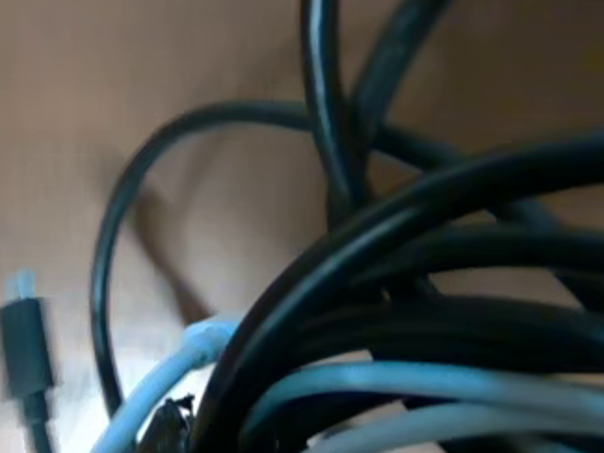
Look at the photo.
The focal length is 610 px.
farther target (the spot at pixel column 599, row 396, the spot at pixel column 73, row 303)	spot at pixel column 73, row 303
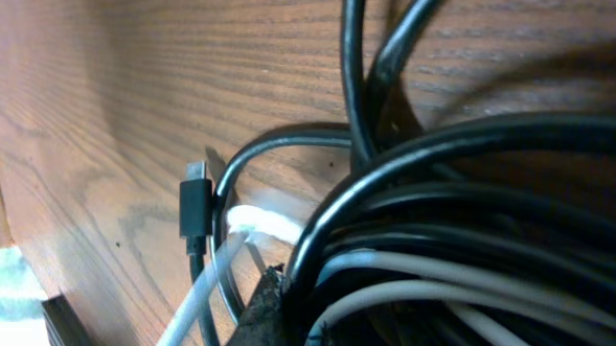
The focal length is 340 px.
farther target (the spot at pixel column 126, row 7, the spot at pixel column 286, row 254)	spot at pixel column 126, row 7
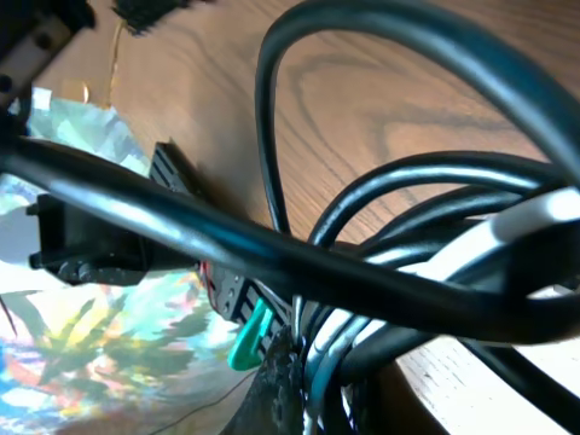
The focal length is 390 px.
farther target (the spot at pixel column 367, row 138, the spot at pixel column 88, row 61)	spot at pixel column 88, row 61
